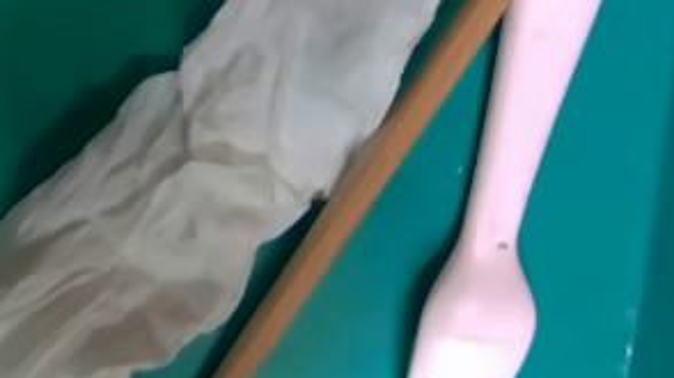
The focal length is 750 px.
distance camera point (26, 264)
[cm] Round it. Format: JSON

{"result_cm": 15}

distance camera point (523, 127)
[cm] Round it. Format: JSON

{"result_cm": 16}

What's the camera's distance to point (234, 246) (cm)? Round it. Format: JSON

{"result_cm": 15}

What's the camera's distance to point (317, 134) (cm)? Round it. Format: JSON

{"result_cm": 15}

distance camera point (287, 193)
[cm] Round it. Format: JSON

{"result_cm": 15}

